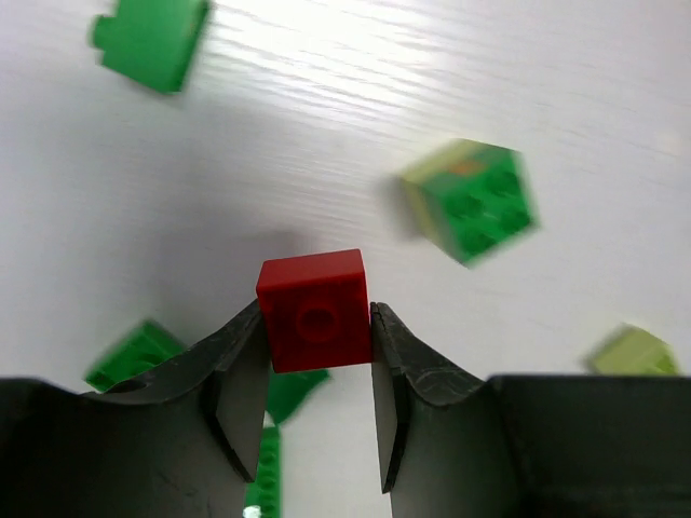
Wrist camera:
Compared with the dark green lego at pixel (149, 344), which side edge of the frame is the red lego at pixel (313, 296) farther from, right or left?

Left.

If the arms must not cross, with one working from the image's left and the other from its right, which object goes to the right arm, the red lego at pixel (313, 296) or the dark green lego at pixel (149, 344)?

The red lego.

